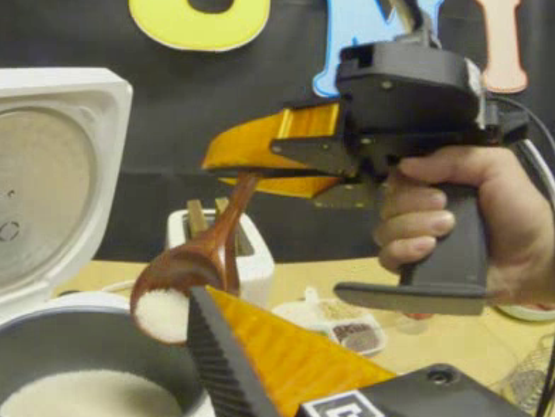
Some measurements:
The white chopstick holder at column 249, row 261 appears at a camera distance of 61.9 cm.
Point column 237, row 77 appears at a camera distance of 92.1 cm.
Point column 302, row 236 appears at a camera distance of 110.2 cm.
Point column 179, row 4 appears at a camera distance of 81.8 cm.
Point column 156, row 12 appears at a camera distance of 80.7 cm.
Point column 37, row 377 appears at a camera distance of 43.6 cm.
